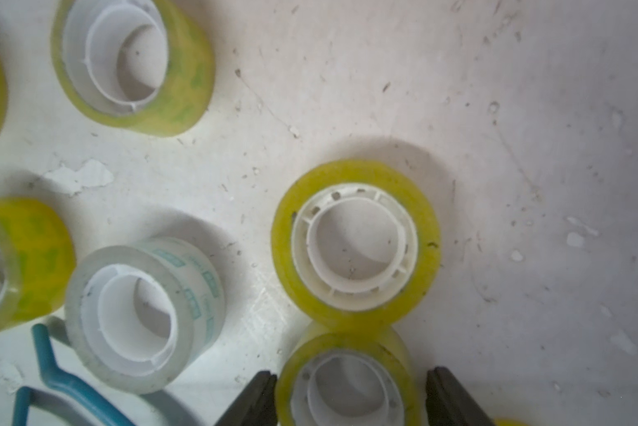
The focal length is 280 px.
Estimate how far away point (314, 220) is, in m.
0.086
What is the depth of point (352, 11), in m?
0.090
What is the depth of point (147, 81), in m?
0.099
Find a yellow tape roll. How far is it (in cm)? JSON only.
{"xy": [361, 304], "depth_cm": 8.4}
